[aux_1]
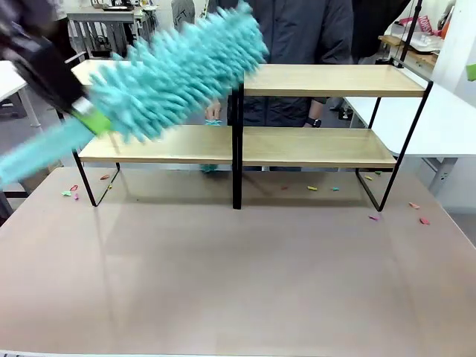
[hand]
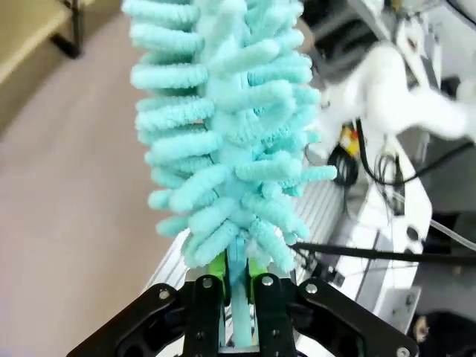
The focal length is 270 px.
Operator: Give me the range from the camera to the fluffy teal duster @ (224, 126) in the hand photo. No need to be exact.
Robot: Approximately 0.10 m.
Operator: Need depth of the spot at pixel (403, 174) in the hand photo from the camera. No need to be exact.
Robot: Approximately 1.02 m.
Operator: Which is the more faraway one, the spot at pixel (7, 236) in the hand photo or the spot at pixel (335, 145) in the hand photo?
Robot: The spot at pixel (335, 145) in the hand photo.
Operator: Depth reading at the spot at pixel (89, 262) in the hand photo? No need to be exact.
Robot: Approximately 0.45 m.
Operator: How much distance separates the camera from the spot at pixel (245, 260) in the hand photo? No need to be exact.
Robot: Approximately 0.12 m.
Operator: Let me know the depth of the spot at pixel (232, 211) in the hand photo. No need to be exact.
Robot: Approximately 0.11 m.
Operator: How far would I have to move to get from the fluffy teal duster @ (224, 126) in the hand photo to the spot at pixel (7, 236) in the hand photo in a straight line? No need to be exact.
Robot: Approximately 0.53 m.
